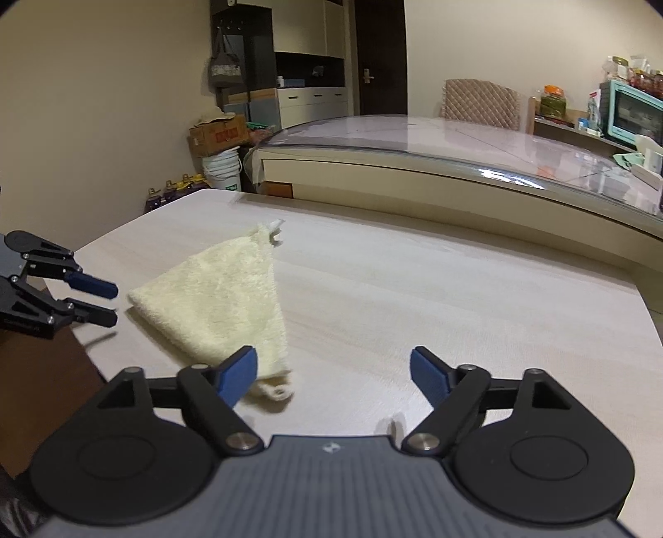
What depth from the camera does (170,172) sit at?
2.023m

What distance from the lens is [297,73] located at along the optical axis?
2623 mm

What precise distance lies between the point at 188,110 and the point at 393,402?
255.4 centimetres

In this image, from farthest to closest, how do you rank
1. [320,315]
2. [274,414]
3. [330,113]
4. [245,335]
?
[330,113]
[320,315]
[245,335]
[274,414]

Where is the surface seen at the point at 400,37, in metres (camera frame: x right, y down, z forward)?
(0.730, -2.573, 2.424)

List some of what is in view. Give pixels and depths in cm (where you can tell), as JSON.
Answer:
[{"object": "bucket", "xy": [221, 165], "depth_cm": 214.5}, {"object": "padded chair", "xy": [480, 103], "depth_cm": 129.2}, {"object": "long glass-topped table", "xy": [456, 137]}]

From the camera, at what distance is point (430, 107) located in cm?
156.4

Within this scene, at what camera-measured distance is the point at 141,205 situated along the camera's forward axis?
74.92 inches

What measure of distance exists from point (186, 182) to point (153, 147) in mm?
398

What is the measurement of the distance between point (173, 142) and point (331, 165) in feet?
6.987

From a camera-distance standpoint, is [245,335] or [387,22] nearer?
[245,335]

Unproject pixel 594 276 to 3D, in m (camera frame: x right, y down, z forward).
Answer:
(0.328, -0.008, 0.279)

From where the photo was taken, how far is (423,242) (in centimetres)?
36.2

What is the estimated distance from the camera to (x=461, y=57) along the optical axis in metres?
1.288

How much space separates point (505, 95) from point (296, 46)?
198.0cm

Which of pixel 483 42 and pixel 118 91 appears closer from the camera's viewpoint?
pixel 483 42

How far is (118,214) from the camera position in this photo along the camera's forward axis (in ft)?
5.797

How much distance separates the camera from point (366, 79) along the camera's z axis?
9.667 feet
